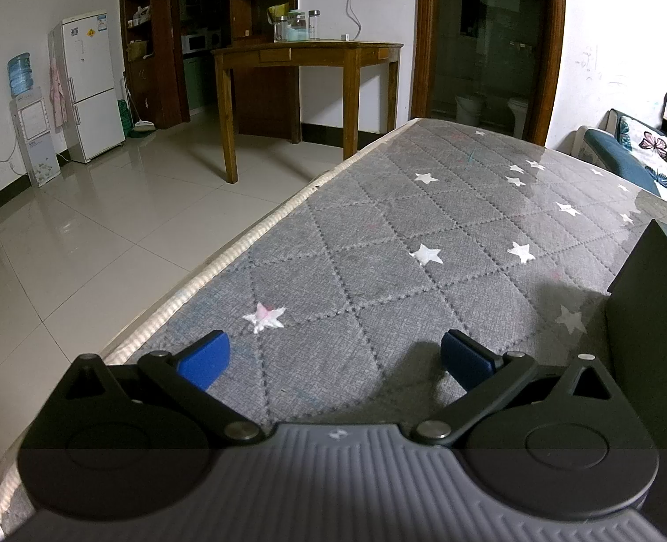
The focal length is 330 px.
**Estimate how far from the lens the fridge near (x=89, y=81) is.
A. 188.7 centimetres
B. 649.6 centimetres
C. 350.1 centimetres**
A

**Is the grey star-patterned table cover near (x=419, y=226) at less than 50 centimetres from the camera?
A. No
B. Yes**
B

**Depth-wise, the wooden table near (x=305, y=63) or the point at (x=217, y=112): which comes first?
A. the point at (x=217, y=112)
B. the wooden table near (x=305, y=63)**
B

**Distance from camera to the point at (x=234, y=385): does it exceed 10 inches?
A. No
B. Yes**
A

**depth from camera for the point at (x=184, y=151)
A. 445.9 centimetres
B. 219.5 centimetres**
B

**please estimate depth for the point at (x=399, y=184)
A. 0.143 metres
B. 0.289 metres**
B

